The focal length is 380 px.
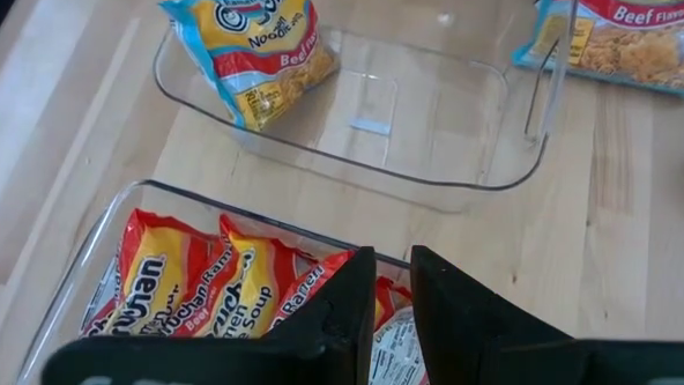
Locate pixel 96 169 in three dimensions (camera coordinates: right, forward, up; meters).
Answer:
(-0.233, 0.362, 0.022)

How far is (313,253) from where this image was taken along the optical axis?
0.888 ft

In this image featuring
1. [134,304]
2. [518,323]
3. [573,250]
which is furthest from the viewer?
[573,250]

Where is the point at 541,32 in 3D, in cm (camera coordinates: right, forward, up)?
(17.5, 32.1, 14.0)

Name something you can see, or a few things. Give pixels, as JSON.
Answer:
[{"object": "red packets", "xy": [313, 283]}]

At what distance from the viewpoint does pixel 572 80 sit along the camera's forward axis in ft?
1.09

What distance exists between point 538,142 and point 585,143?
39mm

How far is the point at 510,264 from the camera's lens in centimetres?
29.3

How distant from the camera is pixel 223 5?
10.06 inches

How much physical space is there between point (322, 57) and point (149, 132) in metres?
0.18

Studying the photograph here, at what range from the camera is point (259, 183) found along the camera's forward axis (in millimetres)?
338

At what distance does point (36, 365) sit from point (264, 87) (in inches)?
11.70

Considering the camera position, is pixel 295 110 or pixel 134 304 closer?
pixel 134 304

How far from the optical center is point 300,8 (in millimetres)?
291

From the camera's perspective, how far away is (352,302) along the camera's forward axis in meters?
0.07

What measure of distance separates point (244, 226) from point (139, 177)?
0.17 metres

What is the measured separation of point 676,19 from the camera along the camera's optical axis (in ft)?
0.95

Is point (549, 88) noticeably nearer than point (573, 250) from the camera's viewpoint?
No
